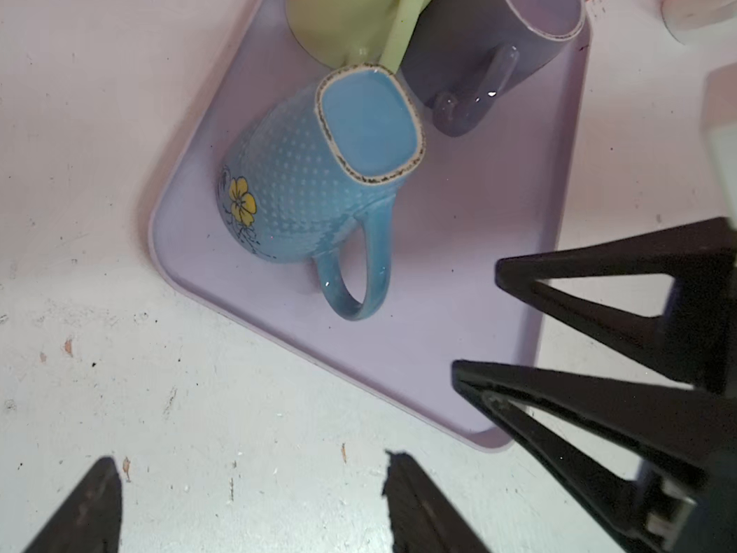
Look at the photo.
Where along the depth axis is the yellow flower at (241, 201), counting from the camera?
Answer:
233 mm.
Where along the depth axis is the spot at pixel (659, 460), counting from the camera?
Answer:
161 mm.
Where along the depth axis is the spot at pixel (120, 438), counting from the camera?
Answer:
224 mm.
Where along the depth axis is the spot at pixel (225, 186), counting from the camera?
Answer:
245 mm.
